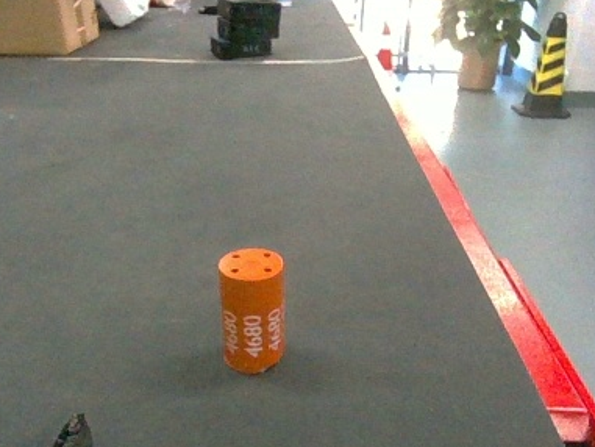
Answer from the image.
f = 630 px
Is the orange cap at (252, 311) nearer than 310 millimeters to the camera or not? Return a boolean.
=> false
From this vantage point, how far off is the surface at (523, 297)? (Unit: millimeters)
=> 550 millimeters
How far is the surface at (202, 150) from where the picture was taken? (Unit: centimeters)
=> 90.1 centimeters
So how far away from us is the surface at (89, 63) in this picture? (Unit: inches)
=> 57.7 inches
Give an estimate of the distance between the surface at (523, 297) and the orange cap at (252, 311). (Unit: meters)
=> 0.269 meters
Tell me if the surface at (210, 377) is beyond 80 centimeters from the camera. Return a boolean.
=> false
